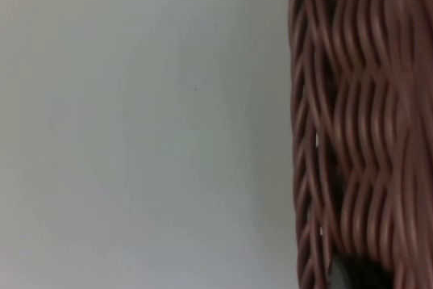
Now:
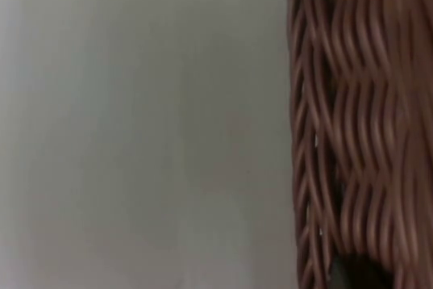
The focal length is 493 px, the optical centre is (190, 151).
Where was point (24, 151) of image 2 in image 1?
[229, 0]
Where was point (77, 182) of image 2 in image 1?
[254, 19]
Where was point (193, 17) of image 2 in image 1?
out of view
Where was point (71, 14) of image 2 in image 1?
out of view
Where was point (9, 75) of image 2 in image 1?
out of view
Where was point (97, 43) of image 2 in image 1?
out of view
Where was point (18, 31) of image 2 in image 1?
out of view
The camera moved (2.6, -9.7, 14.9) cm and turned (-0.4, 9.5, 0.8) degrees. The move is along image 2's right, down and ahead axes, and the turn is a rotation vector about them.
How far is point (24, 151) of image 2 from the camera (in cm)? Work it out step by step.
In image 1: (229, 0)
Lens distortion: small
With the camera's turn undone = (229, 0) rotated by (0.4, -9.5, -0.8) degrees = (145, -4)
Parallax in y = -4 - 151 = -155 px
Pixels from centre = -4 - 151 = -155 px
Depth = (focal length × move down - pixels from centre × move ahead) / parallax = (493 × (-9.7) - (-155) × 14.9) / (-155) = (-4782.1 - (-2309.5)) / (-155) = -2472.6 / (-155) = 16.0 cm
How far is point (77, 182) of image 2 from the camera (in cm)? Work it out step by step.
In image 1: (254, 19)
Lens distortion: small
With the camera's turn undone = (254, 19) rotated by (0.4, -9.5, -0.8) degrees = (170, 16)
Parallax in y = 16 - 182 = -166 px
Pixels from centre = 16 - 151 = -135 px
Depth = (focal length × move down - pixels from centre × move ahead) / parallax = (493 × (-9.7) - (-135) × 14.9) / (-166) = (-4782.1 - (-2011.5)) / (-166) = -2770.6 / (-166) = 16.7 cm
